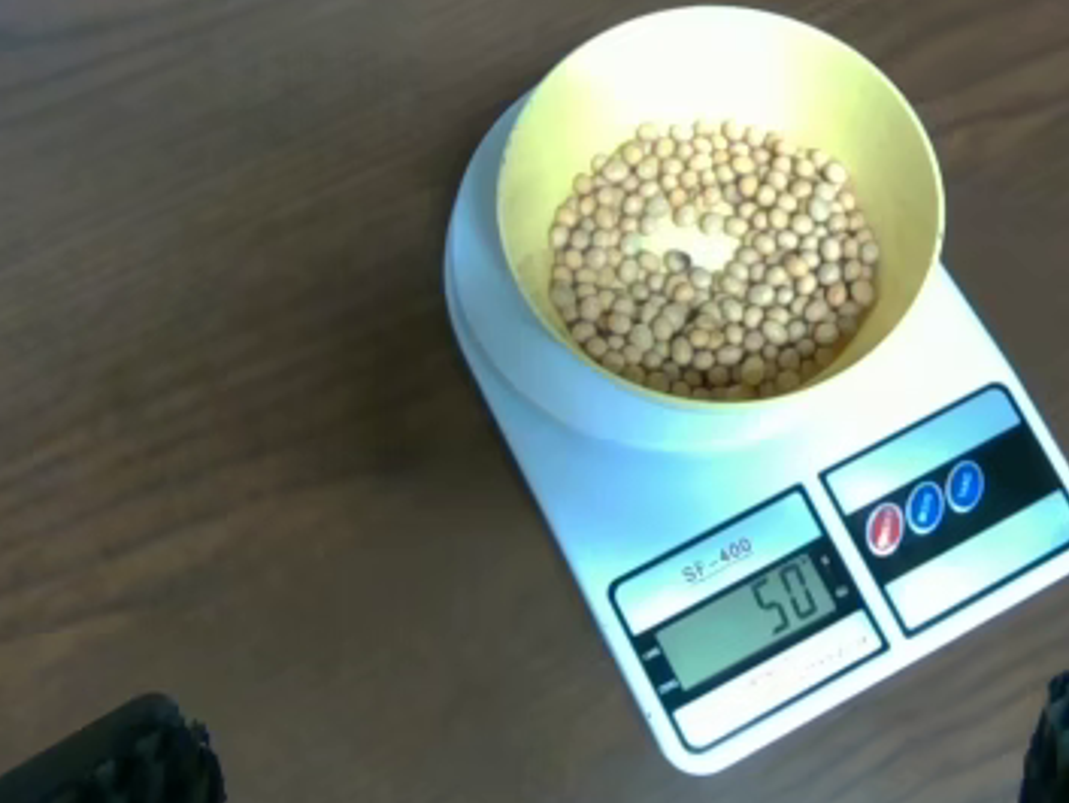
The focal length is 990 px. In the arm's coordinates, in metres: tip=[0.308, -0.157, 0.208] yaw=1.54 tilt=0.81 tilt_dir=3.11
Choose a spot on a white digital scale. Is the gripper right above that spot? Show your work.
White digital scale: at (800, 543)
Where the gripper would land: (615, 763)
Offset right in the picture ≈ 0.055 m
Offset up in the picture ≈ 0.063 m
Picture right, in the arm's axes = (cos(yaw), sin(yaw)) = (cos(1.54), sin(1.54)) = (0.031, 1.000)
Picture up, in the arm's axes = (-sin(yaw), cos(yaw)) = (-1.000, 0.031)
Move = offset right × picture right + offset up × picture up = 0.055 × (0.031, 1.000) + 0.063 × (-1.000, 0.031) = (-0.061, 0.057) m
Target = tip + move = (0.308, -0.157) + (-0.061, 0.057) = (0.247, -0.100) m
Distance to move = √((-0.061)² + 0.057²) = 0.083 m
Lined up (within 0.02 m)? 0.083 ≥ 0.02, so no
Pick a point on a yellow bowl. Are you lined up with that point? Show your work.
Yellow bowl: at (719, 65)
Where the gripper would land: (615, 763)
Offset right in the picture ≈ 0.029 m
Offset up in the picture ≈ 0.196 m
Picture right, in the arm's axes = (cos(yaw), sin(yaw)) = (cos(1.54), sin(1.54)) = (0.031, 1.000)
Picture up, in the arm's axes = (-sin(yaw), cos(yaw)) = (-1.000, 0.031)
Move = offset right × picture right + offset up × picture up = 0.029 × (0.031, 1.000) + 0.196 × (-1.000, 0.031) = (-0.195, 0.035) m
Target = tip + move = (0.308, -0.157) + (-0.195, 0.035) = (0.113, -0.122) m
Distance to move = √((-0.195)² + 0.035²) = 0.198 m
Lined up (within 0.02 m)? 0.198 ≥ 0.02, so no
